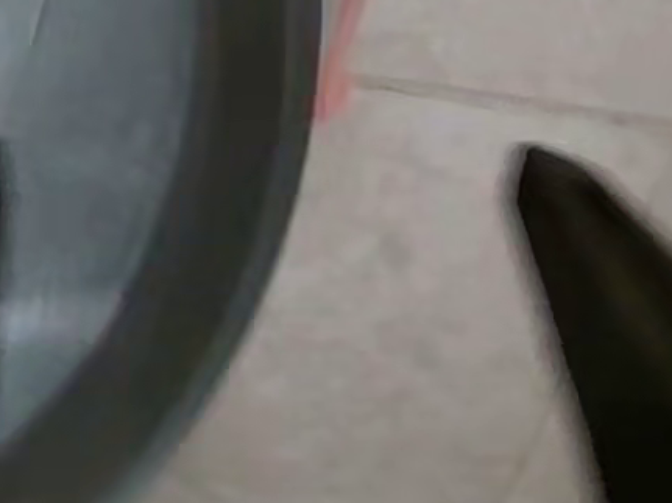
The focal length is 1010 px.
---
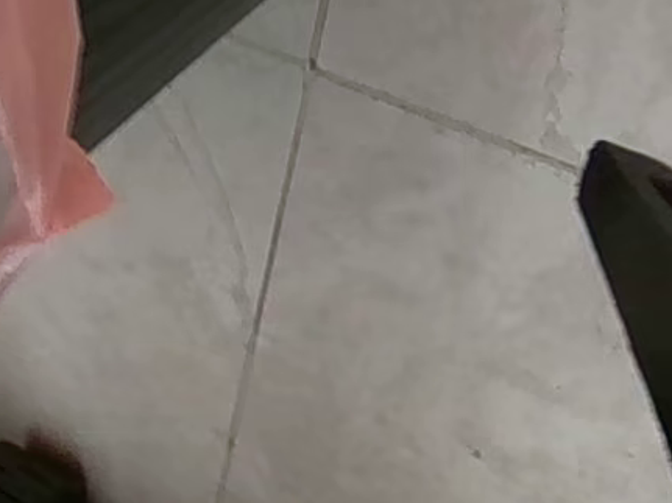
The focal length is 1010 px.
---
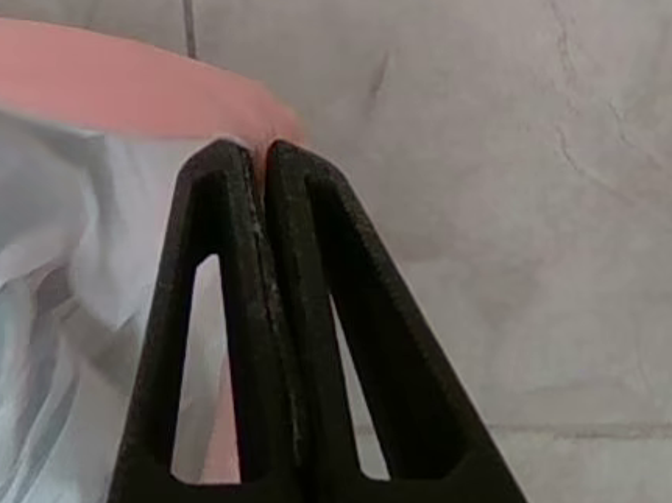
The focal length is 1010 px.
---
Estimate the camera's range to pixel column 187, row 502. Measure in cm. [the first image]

57cm

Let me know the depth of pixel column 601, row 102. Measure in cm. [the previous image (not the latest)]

34cm

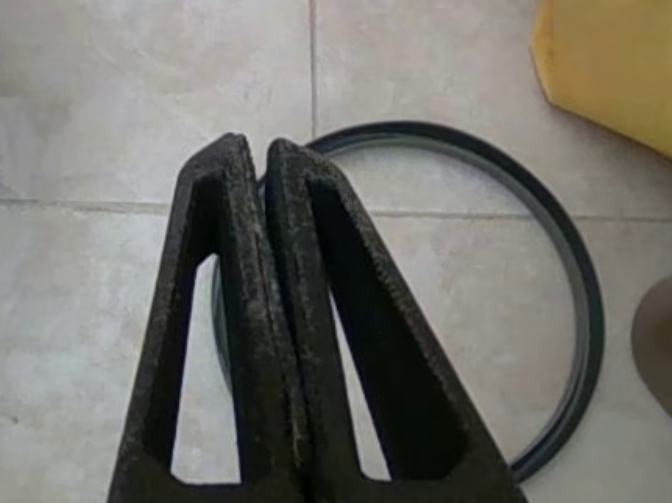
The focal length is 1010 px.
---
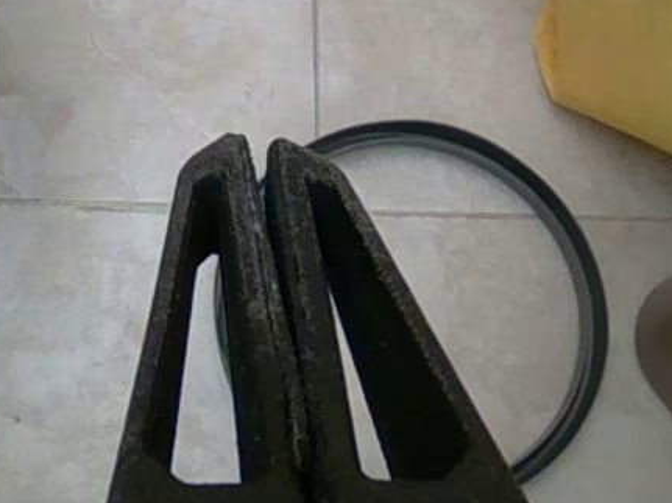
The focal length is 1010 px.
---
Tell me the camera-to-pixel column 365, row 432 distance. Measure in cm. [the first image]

57cm

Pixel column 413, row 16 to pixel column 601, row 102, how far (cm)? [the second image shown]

7cm

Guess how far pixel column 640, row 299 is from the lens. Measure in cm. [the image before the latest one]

72cm

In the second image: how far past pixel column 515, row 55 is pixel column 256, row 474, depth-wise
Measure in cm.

17cm

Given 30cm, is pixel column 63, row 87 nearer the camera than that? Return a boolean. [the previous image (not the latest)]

False

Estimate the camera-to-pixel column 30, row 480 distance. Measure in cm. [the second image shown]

55cm

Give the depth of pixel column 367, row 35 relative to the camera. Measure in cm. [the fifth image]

72cm

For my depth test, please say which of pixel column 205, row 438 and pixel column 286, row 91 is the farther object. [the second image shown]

Pixel column 205, row 438

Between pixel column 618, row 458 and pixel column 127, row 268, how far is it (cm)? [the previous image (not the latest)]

35cm

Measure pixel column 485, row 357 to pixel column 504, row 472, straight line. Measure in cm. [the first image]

9cm

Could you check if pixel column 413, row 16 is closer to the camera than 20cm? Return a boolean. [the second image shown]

False

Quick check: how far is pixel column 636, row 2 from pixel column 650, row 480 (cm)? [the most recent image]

31cm

